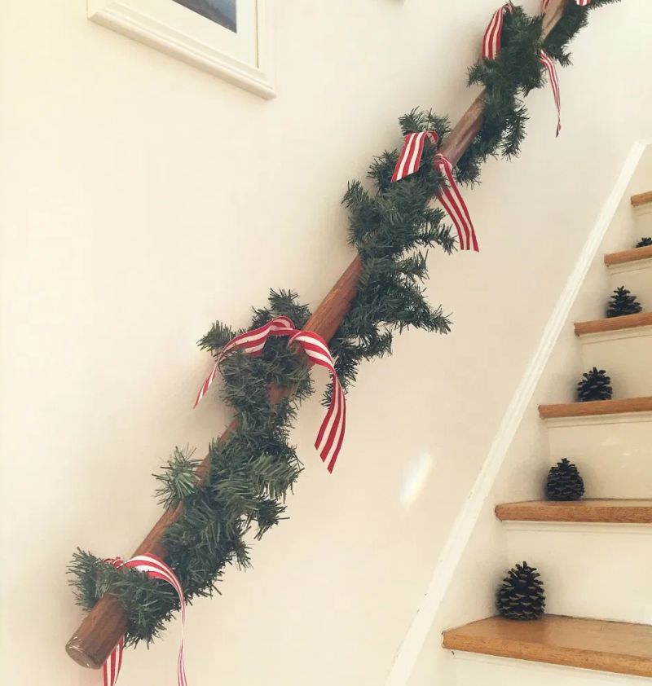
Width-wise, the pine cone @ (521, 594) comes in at 0.07 m.
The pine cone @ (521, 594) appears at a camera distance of 1.65 m.
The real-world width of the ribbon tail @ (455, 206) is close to 0.03 m.
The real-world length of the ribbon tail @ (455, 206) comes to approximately 0.15 m.
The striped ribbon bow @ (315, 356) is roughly 0.17 m across.
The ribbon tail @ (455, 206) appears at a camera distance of 1.53 m.
